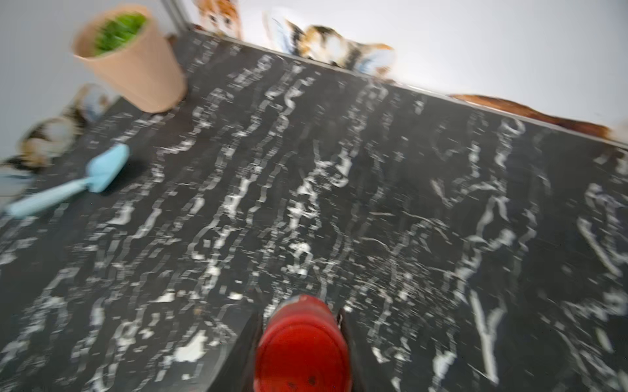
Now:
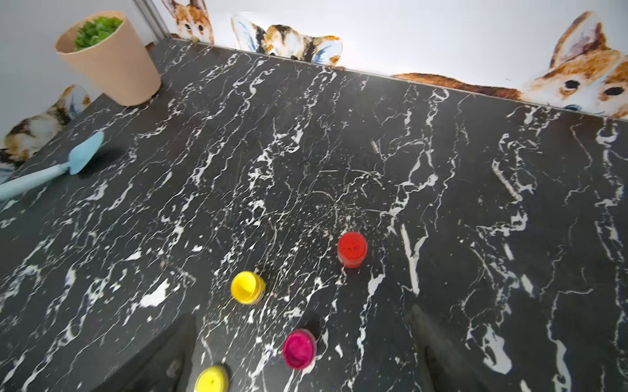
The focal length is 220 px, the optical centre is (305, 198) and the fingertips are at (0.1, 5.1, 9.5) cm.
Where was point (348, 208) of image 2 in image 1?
[407, 264]
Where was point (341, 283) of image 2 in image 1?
[404, 359]
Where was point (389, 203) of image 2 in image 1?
[455, 261]
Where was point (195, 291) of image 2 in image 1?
[235, 349]
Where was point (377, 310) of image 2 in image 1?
out of view
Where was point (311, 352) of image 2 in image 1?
out of view
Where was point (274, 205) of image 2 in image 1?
[321, 252]
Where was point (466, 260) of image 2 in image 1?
[551, 344]
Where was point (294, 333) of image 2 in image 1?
out of view
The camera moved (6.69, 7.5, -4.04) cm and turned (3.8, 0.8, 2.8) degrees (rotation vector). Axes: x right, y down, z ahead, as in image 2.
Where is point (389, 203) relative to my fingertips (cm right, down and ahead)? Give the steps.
Same point in image 1: (455, 261)
Lens distortion: small
Without the rotation = (455, 261) rotated by (-3.8, -0.8, -2.8) degrees = (457, 269)
Disparity in x = 457 - 389 = 68 px
Pixels from centre = 457 - 305 = 152 px
Depth = (focal length · move right - pixels from centre · move ahead) / disparity = (220 · 6.69 - 152 · (-4.04)) / 68 = (1471.8 - (-614.08)) / 68 = 2085.88 / 68 = 30.7 cm
Right of the camera = (x - centre x) · depth / focal length = (389 - 305) · 30.7 / 220 = 11.7 cm
Down from the camera = (y - centre y) · depth / focal length = (203 - 198) · 30.7 / 220 = 0.7 cm
Offset = (right, down, depth) - fingertips = (11.7, 0.7, 30.7) - (0.1, 5.1, 9.5) = (11.6, -4.4, 21.2) cm
Between the fingers? no
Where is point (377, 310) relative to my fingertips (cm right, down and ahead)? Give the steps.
Same point in image 1: out of view, so can't triangulate
Depth ≈ 25.1 cm
Right of the camera ≈ 8.3 cm
Down from the camera ≈ 11.9 cm
Offset = (right, down, depth) - fingertips = (8.3, 11.9, 25.1) - (0.1, 5.1, 9.5) = (8.2, 6.8, 15.6) cm
Between the fingers? no
